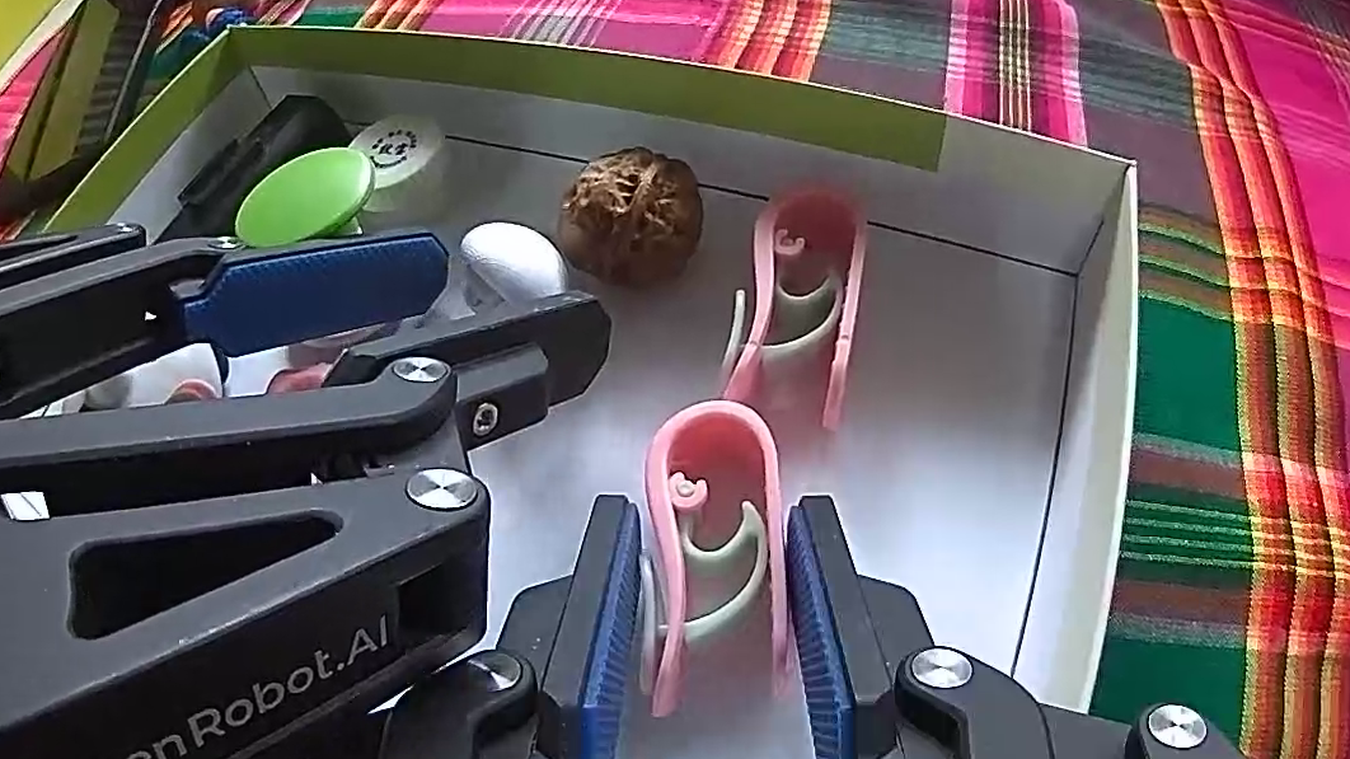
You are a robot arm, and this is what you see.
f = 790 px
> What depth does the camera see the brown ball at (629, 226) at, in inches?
about 5.8 in
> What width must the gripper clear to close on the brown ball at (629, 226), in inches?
about 1.1 in
